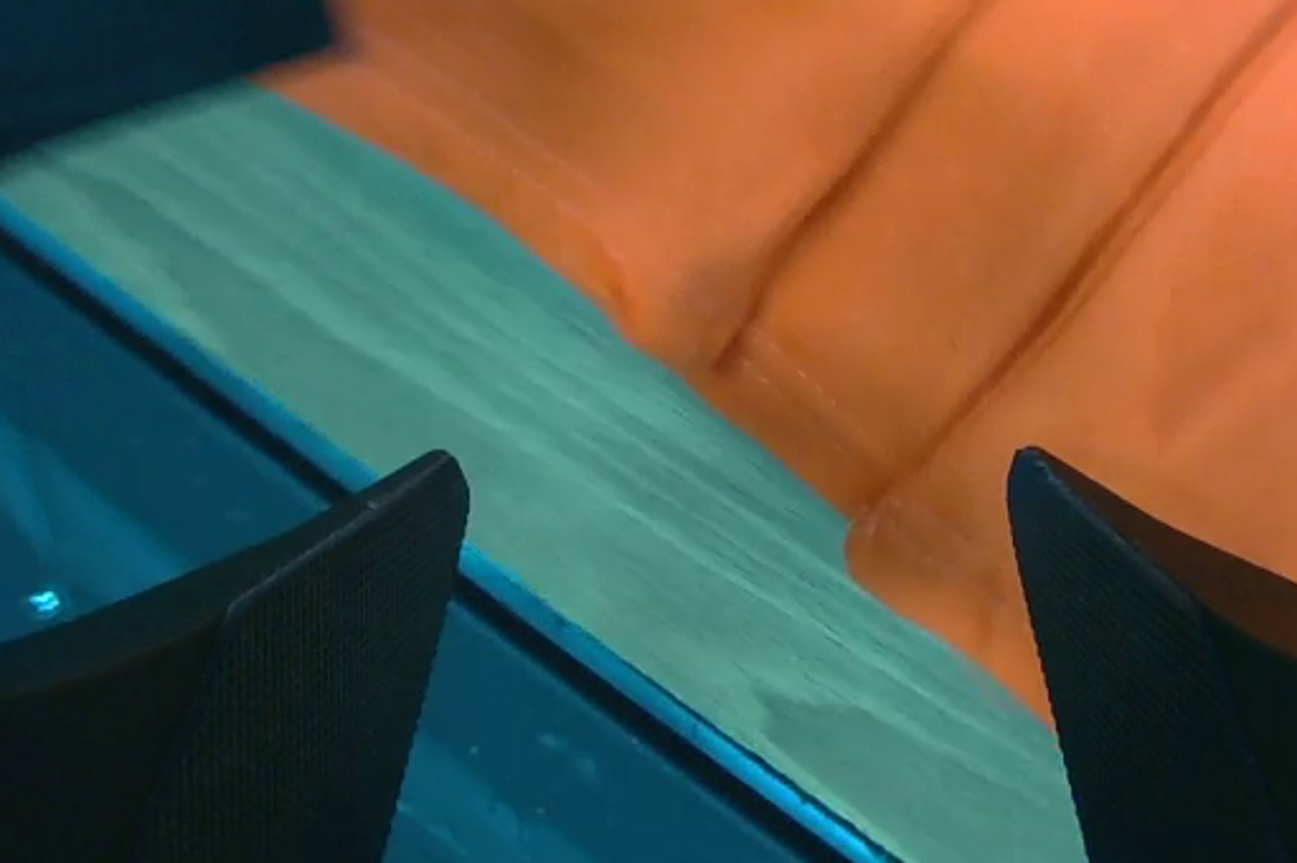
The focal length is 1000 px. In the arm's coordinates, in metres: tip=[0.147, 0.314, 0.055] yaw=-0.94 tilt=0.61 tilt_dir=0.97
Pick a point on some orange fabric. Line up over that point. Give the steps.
Orange fabric: pixel (986, 95)
Going straight down, the gripper lands at: (785, 386)
Offset right in the picture ≈ 0.034 m
Offset up in the picture ≈ 0.053 m
Picture right, in the arm's axes = (cos(yaw), sin(yaw)) = (cos(-0.94), sin(-0.94)) = (0.590, -0.808)
Picture up, in the arm's axes = (-sin(yaw), cos(yaw)) = (0.808, 0.590)
Move = offset right · picture right + offset up · picture up = 0.034 · (0.590, -0.808) + 0.053 · (0.808, 0.590) = (0.063, 0.004) m
Target = tip + move = (0.147, 0.314) + (0.063, 0.004) = (0.210, 0.318) m
Distance to move = √(0.063² + 0.004²) = 0.063 m
Lined up to begin with (within 0.02 m)? 0.063 ≥ 0.02, so no
